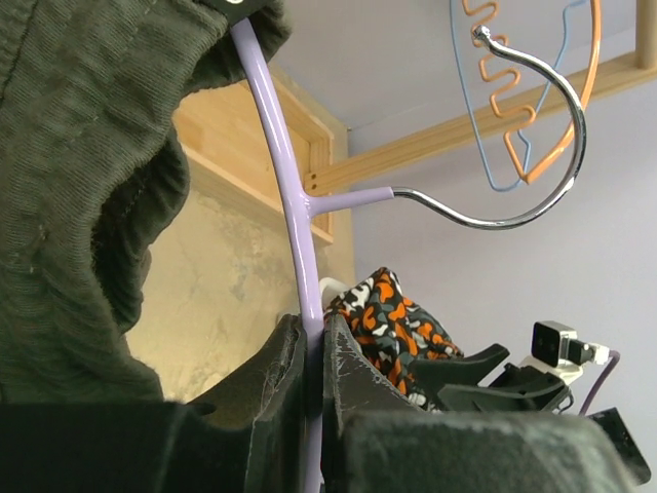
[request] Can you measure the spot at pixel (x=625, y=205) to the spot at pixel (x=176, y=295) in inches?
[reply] approximately 29.6 inches
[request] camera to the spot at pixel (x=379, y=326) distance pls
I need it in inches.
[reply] approximately 24.7 inches
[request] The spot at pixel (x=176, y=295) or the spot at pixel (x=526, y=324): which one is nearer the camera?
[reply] the spot at pixel (x=176, y=295)
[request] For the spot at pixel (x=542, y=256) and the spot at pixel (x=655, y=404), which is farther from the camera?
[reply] the spot at pixel (x=542, y=256)
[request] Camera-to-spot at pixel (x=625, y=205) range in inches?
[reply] approximately 29.7 inches
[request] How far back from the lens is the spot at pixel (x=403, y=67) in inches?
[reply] approximately 33.8 inches
